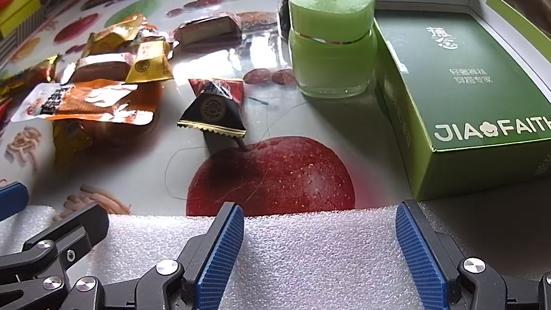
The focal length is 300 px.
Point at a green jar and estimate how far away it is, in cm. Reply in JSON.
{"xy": [333, 44], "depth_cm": 15.9}
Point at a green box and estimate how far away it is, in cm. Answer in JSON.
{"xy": [486, 103], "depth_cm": 17.8}
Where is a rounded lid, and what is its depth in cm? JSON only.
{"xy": [330, 9], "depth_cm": 14.7}
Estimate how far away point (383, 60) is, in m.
0.174
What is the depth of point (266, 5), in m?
0.302
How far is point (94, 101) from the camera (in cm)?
16.2
